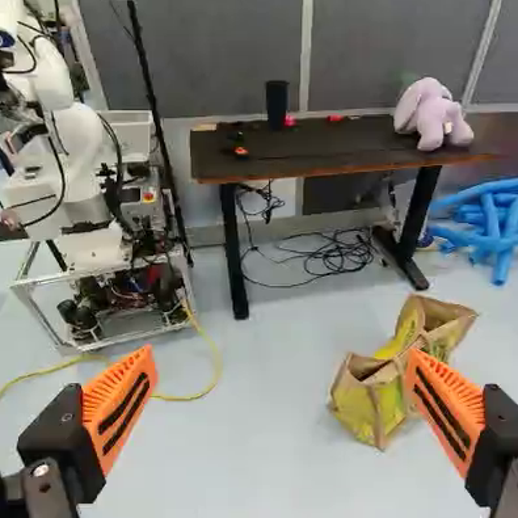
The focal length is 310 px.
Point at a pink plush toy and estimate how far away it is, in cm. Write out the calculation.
Pixel: (425, 110)
Opposite edges: (404, 93), (456, 144)
Apparent size = √((456 - 404)² + (144 - 93)²) = 73 px
Physical size ≈ 26.7 cm
Distance = focal length × physical size / apparent size = 310 × 26.7 / 73 = 113.4 cm
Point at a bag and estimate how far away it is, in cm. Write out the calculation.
Pixel: (370, 405)
Opposite edges: (353, 433), (433, 299)
Apparent size = √((433 - 353)² + (433 - 299)²) = 156 px
Physical size ≈ 48.5 cm
Distance = focal length × physical size / apparent size = 310 × 48.5 / 156 = 96.4 cm
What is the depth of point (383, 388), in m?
0.86
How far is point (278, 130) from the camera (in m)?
1.25
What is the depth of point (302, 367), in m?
1.17
